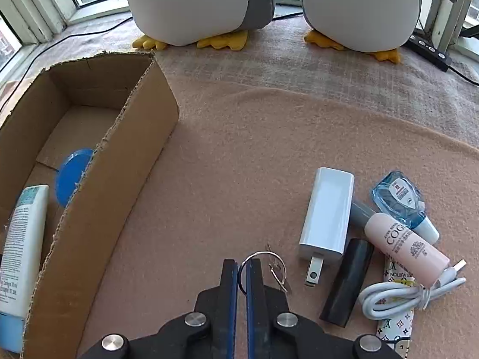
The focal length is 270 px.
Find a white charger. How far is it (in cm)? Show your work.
Location: (329, 216)
Opposite edges: (303, 222), (347, 233)
Span in the image = √((347 - 303)² + (233 - 222)²) = 45 px
True span ≈ 2.3 cm
Depth = focal length × true span / span in the image = 270 × 2.3 / 45 = 13.8 cm
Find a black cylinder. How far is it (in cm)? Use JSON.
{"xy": [348, 281], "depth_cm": 13.4}
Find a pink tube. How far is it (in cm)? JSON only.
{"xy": [404, 244], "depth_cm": 12.1}
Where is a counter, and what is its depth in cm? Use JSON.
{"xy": [240, 158], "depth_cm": 19.2}
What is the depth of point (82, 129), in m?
0.23
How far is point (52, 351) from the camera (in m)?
0.11
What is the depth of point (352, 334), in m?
0.13
